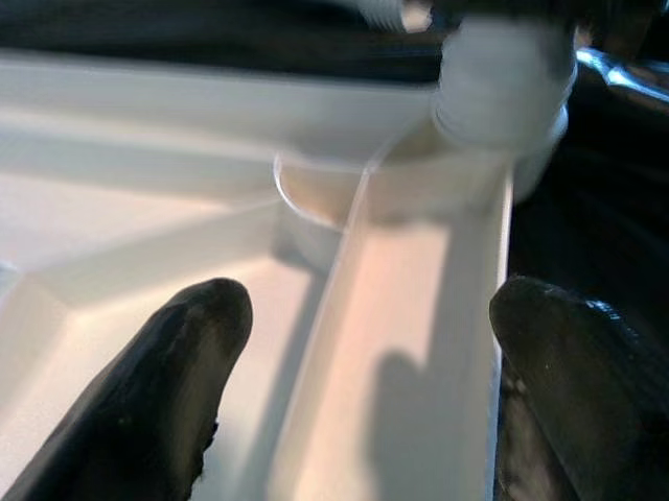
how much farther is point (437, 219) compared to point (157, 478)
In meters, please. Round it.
around 0.11 m

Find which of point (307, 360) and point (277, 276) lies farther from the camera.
point (277, 276)

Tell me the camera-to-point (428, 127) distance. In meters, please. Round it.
around 0.18 m

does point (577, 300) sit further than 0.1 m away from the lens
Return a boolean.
false

